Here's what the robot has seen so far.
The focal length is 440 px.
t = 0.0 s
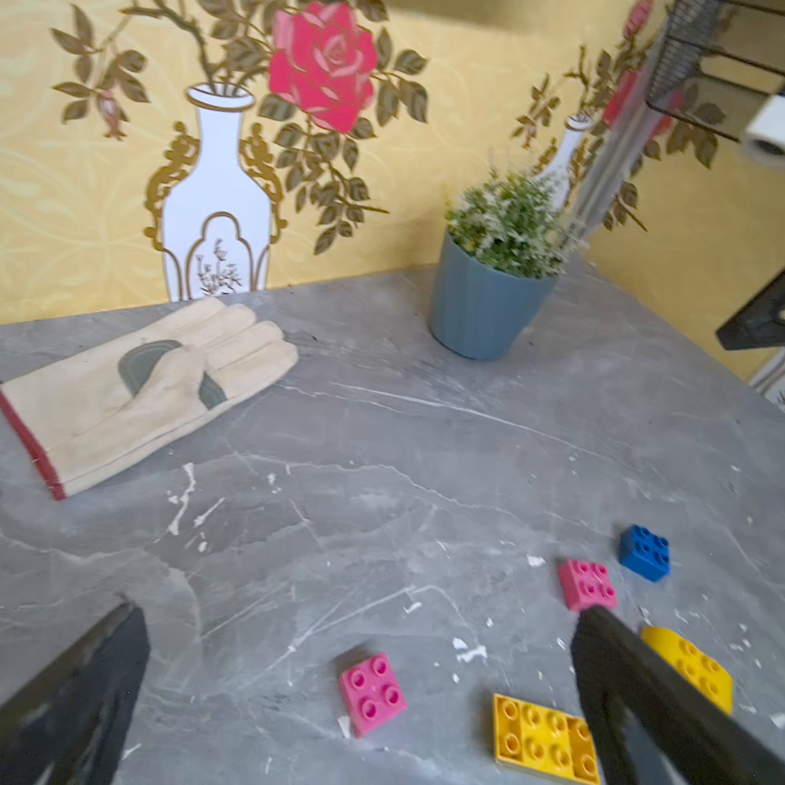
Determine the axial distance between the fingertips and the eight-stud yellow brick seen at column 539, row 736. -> Around 8.6 cm forward.
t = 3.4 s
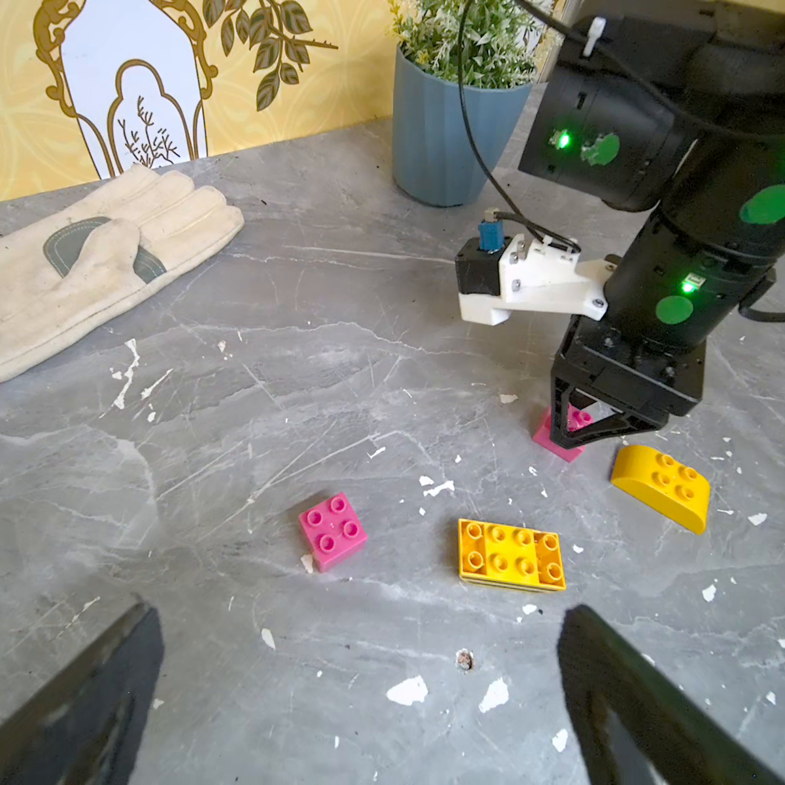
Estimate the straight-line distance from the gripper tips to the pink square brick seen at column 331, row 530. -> Estimated at 17.0 cm.
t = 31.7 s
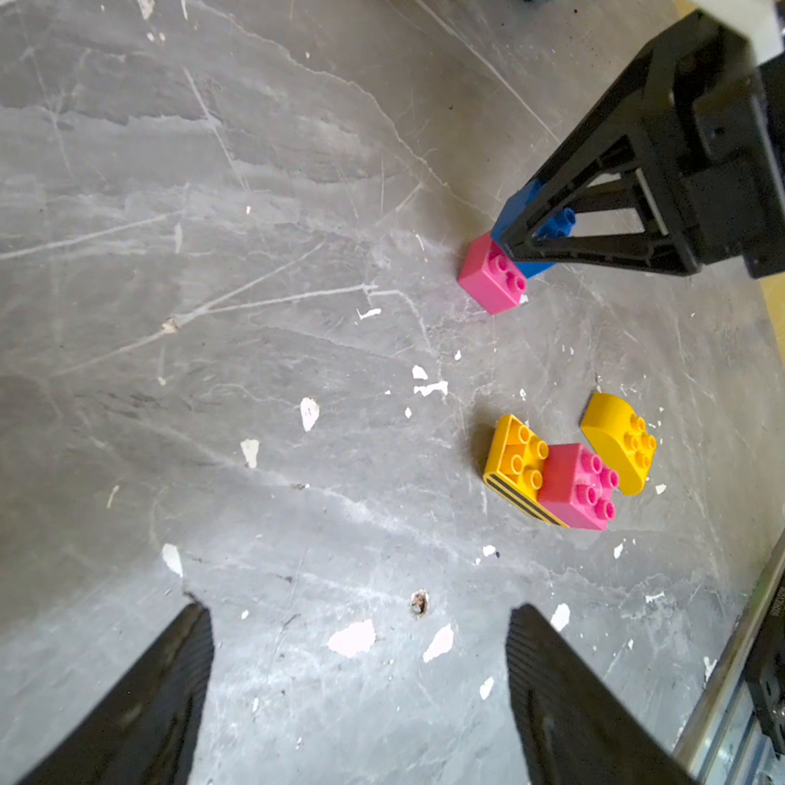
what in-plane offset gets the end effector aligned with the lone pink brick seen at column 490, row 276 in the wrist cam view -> Move 7.4 cm to the right and 2.8 cm up to align with the lone pink brick seen at column 490, row 276.
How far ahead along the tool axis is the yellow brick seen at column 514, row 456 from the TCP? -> Something like 11.5 cm.
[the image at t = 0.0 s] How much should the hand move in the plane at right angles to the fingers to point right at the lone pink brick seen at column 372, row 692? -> Shift it 1.2 cm to the right and 19.3 cm down.
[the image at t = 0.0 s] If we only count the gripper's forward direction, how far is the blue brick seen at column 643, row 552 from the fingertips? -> Approximately 20.6 cm.
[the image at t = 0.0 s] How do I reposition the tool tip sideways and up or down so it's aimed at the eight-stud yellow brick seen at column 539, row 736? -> 11.6 cm to the right and 21.9 cm down, then it's aligned.
